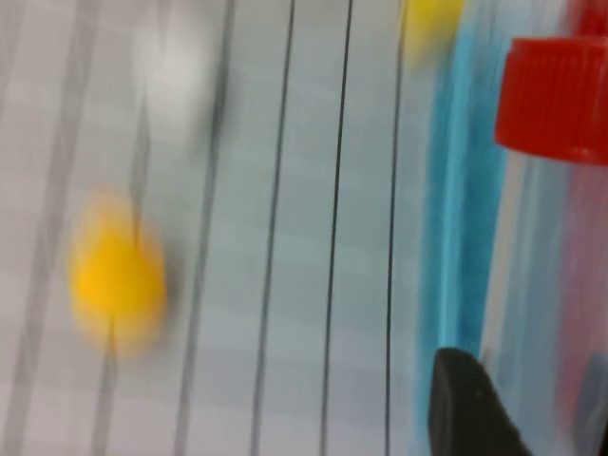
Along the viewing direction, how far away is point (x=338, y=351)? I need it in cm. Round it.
Approximately 36 cm.
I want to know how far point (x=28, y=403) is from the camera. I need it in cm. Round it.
Approximately 29 cm.
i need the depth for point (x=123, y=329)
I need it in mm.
Approximately 322 mm.
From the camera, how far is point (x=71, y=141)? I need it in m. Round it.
Approximately 0.34 m.
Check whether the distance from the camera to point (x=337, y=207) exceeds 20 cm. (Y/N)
Y.
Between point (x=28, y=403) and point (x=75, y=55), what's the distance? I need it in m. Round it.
Approximately 0.21 m.
